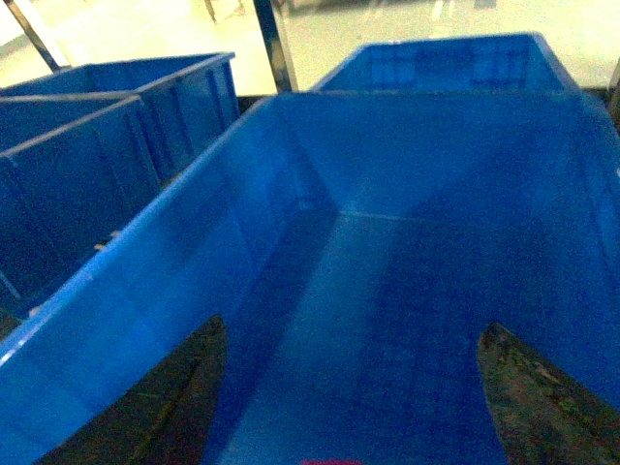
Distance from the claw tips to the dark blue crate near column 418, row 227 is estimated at 39.4 cm.
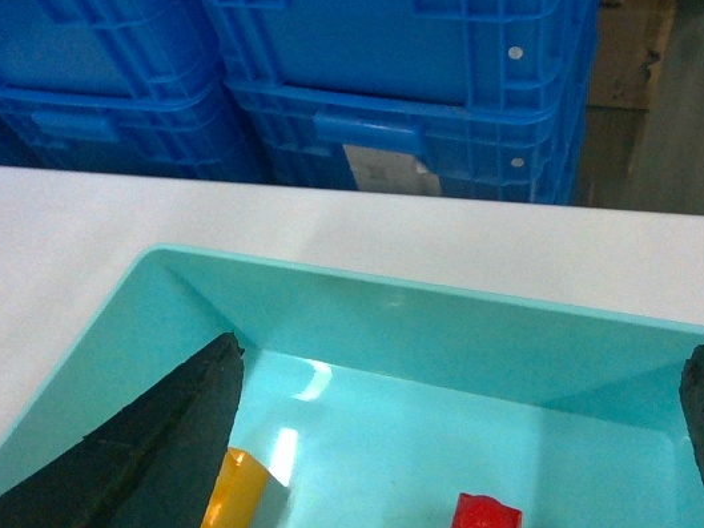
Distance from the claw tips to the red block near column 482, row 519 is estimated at 16.7 cm.
